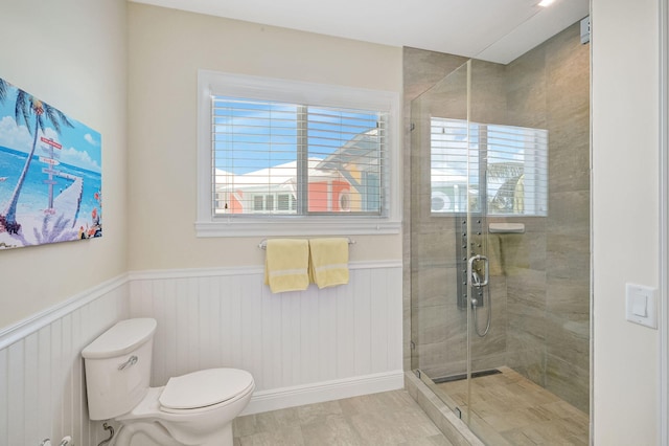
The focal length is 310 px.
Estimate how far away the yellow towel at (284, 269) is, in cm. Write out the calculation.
Edge pixels: (287, 239), (287, 292)
Real size ≈ 34.2 cm
Size in the image = 292 − 239 = 53 px
Distance from the camera = focal length × real size ÷ size in the image = 310 × 34.2 ÷ 53 = 200.0 cm
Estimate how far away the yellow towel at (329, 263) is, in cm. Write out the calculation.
Edge pixels: (328, 237), (328, 287)
Real size ≈ 33.4 cm
Size in the image = 287 − 237 = 50 px
Distance from the camera = focal length × real size ÷ size in the image = 310 × 33.4 ÷ 50 = 207.1 cm
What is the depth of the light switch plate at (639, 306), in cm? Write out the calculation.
Edge pixels: (640, 285), (640, 325)
Real size ≈ 12.0 cm
Size in the image = 325 − 285 = 40 px
Distance from the camera = focal length × real size ÷ size in the image = 310 × 12.0 ÷ 40 = 93.0 cm
